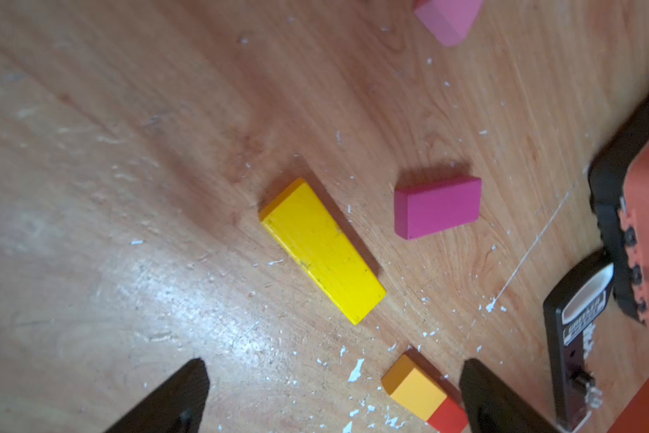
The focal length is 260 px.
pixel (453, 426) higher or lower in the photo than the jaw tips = Lower
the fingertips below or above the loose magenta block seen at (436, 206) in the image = Below
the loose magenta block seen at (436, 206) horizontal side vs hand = Right
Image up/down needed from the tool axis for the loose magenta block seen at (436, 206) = Up
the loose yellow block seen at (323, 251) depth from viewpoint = 14.4 cm
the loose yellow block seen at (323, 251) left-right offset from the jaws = 0.5 cm to the left
